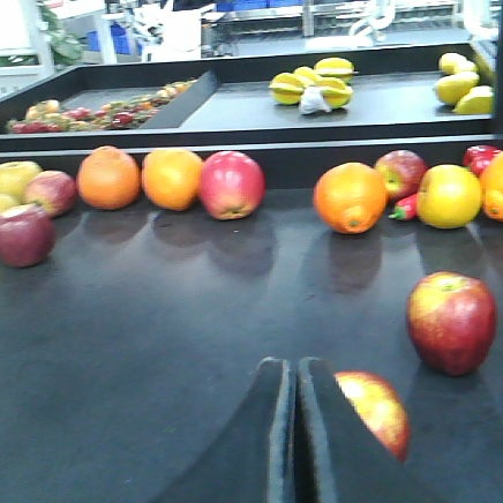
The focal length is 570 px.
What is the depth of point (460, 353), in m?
0.472
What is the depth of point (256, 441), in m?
0.084
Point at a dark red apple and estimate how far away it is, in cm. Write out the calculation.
Position in the image: (22, 233)
Endpoints: (13, 207), (32, 265)
Apparent size = sqrt((32 - 13)**2 + (265 - 207)**2) = 61 px
True size ~ 8.0 cm
Distance = focal length * true size / apparent size = 570 * 8.0 / 61 = 74.8 cm
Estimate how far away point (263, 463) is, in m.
0.078
